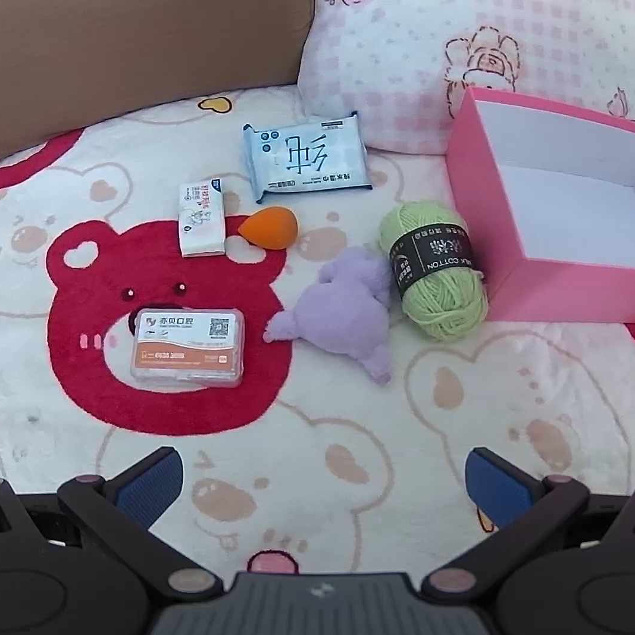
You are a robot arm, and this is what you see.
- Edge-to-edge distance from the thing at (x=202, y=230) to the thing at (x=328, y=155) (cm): 3.1 centimeters
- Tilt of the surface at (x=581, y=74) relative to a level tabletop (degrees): 50°
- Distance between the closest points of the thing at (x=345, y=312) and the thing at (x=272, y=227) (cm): 4.0 centimeters
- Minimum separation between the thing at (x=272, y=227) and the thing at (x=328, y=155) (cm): 3.0 centimeters
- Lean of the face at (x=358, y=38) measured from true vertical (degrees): 52°
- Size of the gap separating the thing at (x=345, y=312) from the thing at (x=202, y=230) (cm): 8.3 centimeters
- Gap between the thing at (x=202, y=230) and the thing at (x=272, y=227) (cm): 1.3 centimeters
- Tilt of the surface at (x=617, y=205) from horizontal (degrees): 4°
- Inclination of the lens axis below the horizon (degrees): 64°
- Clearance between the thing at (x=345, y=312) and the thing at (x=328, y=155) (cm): 8.1 centimeters
